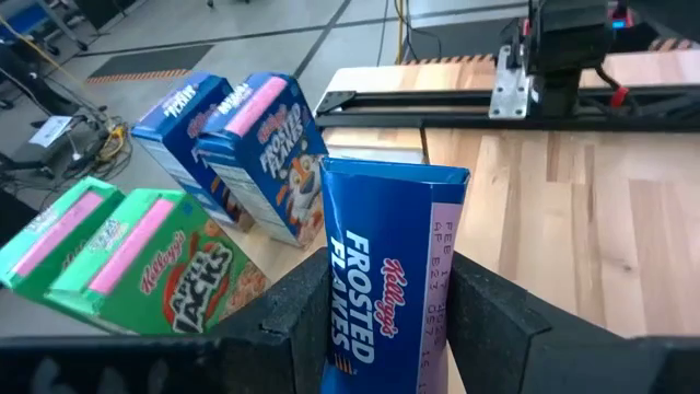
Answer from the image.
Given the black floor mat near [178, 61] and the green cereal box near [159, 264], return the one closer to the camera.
The green cereal box.

